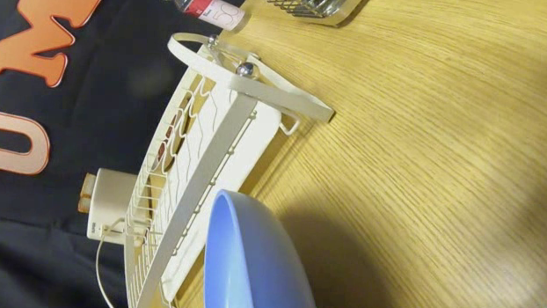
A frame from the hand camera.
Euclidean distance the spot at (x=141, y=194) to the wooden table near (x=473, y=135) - 47.5 cm
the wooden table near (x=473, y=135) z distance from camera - 12.1 cm
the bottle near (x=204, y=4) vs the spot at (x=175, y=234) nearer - the spot at (x=175, y=234)
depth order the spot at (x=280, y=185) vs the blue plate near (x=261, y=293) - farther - the spot at (x=280, y=185)
